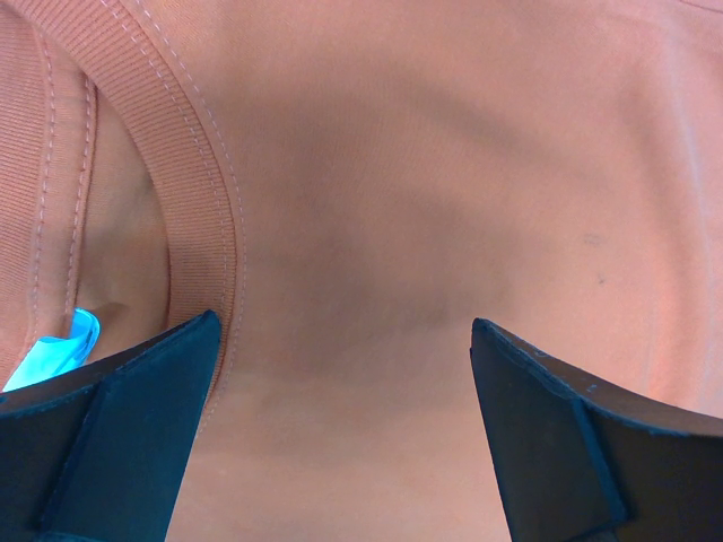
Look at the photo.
Query: Should someone behind the camera, looking the same way, grab the small light-blue tag at (53,356) with their right or left hand if they want to reach across their body?
Result: Right.
Query: Which image half, left or right, should the arm drop a lid in so it shares a side with the small light-blue tag at (53,356)?
Result: Left.
